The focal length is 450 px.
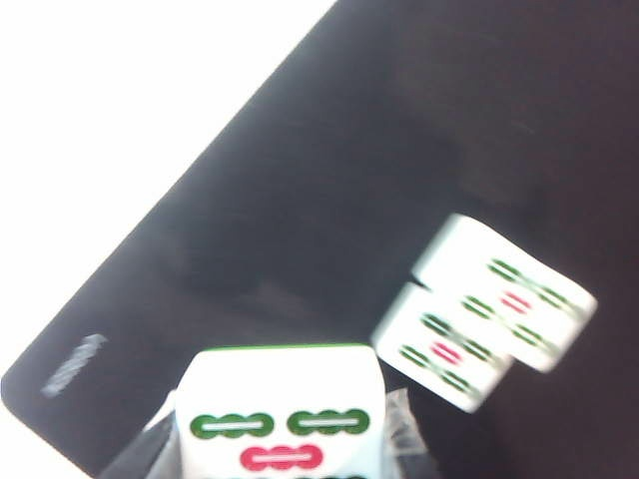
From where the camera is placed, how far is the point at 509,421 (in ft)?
0.700

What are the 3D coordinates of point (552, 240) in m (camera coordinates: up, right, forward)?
(0.000, 0.099, 0.202)

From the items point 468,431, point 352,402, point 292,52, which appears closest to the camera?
point 352,402

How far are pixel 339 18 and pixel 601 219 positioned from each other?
14.3 centimetres

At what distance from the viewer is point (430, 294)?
0.663 ft

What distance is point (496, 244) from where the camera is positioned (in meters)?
0.200

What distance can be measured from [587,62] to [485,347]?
130 millimetres

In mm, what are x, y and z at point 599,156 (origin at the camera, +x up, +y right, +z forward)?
(37, 117, 197)

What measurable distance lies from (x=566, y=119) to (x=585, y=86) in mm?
15

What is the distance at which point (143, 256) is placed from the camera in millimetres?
206

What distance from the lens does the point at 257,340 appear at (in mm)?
209

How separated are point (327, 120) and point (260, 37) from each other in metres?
0.046

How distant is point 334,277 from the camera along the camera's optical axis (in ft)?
0.672

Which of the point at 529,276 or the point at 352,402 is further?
the point at 529,276

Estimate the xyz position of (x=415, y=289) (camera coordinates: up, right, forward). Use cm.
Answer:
(-2.2, 3.9, 20.3)

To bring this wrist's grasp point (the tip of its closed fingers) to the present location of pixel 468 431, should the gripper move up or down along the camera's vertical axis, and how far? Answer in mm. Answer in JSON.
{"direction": "down", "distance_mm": 52}

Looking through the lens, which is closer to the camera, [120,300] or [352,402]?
[352,402]

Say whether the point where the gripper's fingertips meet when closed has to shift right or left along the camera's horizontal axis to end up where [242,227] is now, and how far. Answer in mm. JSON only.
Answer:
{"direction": "left", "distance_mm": 29}

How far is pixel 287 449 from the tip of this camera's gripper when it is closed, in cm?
1.2

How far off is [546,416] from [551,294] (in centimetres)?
5.9

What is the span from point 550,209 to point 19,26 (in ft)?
0.807

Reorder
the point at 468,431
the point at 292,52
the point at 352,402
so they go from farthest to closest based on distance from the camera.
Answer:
the point at 468,431 > the point at 292,52 > the point at 352,402

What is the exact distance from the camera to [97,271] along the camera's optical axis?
207 mm

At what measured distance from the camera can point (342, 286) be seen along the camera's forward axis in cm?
20.5

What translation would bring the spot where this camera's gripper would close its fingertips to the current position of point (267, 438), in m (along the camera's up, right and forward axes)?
(-0.006, -0.004, 0.007)

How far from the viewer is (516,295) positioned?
0.201 meters
